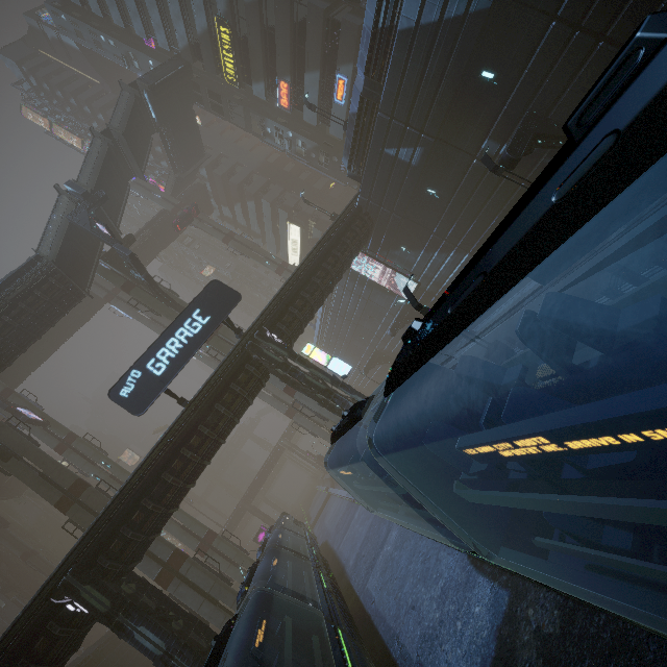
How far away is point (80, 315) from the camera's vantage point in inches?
1772

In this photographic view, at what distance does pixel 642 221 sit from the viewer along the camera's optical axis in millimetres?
11070

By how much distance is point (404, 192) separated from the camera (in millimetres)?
21906

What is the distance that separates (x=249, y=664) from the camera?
10.5m

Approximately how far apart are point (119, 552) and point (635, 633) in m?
18.4

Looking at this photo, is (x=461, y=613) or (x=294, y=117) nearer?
(x=461, y=613)

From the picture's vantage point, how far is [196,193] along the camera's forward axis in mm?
52375

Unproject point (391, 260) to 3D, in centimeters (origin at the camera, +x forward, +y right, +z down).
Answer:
(2811, 488, -619)

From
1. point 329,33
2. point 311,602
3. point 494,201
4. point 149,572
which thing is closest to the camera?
point 311,602

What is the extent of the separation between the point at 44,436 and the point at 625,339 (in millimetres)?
46889

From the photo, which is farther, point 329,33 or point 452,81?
point 329,33

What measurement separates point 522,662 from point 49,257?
108ft

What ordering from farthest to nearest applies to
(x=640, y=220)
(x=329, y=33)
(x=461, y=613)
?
(x=329, y=33) > (x=640, y=220) > (x=461, y=613)

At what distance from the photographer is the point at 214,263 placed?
77.7 metres

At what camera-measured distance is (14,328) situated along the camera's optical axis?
23.9 metres

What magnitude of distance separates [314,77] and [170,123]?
19393 mm

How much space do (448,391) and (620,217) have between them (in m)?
4.02

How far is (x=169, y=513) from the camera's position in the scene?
1717 centimetres

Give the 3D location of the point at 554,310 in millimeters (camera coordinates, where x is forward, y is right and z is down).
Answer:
(3400, 2258, -239)

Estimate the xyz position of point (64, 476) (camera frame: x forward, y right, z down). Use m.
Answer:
(24.59, -19.87, 10.57)

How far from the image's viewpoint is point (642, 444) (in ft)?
5.08

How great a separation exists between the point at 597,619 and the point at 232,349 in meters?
16.7

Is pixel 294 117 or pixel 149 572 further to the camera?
pixel 294 117
